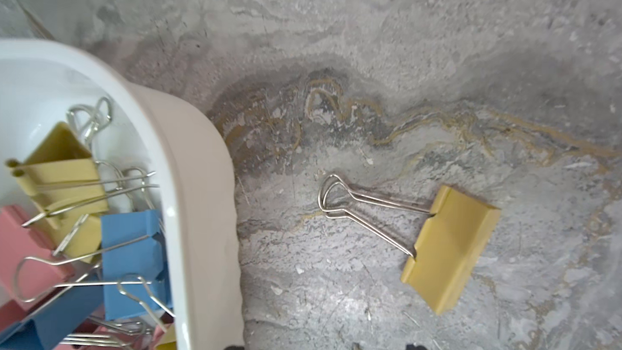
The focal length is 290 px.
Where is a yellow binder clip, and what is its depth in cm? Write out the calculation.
Position in the image: (459, 226)
Edge pixels: (320, 186), (474, 265)
Size in the image = √((474 − 320)² + (265 − 186)²) = 173 px
Actual size ≈ 8.2 cm
Depth = focal length × actual size ÷ size in the image = 290 × 8.2 ÷ 173 = 13.7 cm
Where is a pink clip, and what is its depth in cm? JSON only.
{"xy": [1, 242], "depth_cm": 15.3}
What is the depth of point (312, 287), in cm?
16.6
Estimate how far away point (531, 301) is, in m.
0.147
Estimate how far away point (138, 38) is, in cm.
15.3
